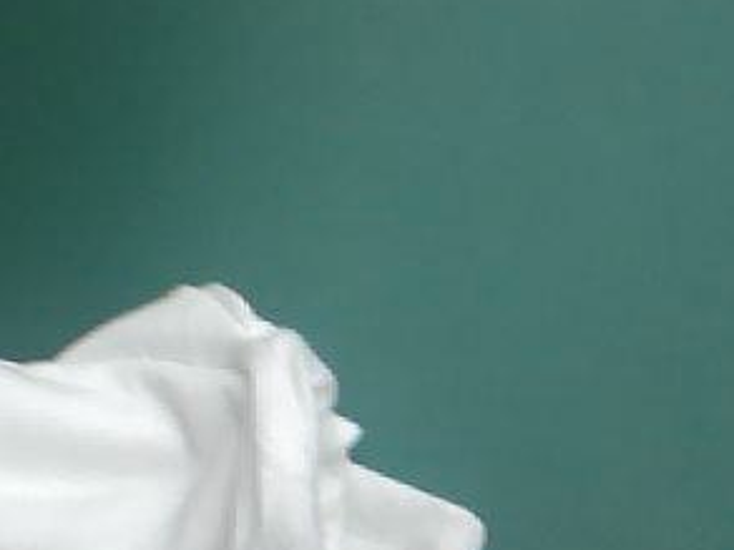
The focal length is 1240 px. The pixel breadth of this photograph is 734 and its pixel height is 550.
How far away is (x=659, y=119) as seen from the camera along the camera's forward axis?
0.330 metres

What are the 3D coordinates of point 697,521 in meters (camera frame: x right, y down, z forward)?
(0.079, 0.059, 0.296)

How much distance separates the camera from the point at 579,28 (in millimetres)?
337

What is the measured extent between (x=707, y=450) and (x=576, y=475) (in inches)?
1.29

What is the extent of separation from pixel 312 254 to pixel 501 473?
7.2cm

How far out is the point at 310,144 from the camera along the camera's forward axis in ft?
1.063

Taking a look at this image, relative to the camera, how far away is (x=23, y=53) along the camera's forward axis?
12.99 inches

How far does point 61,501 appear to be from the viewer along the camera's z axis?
0.917 feet

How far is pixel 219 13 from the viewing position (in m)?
0.335

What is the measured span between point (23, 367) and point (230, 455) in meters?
0.055

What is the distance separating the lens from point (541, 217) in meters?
0.320

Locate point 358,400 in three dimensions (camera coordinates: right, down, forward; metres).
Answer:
(-0.002, 0.031, 0.303)

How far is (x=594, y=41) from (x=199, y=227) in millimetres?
117

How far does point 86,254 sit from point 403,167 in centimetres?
8.4

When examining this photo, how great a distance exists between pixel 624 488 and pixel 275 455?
8.5cm

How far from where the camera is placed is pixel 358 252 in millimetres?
315

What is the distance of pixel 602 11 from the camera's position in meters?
0.339

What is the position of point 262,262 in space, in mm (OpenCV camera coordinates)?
(-26, -3, 313)
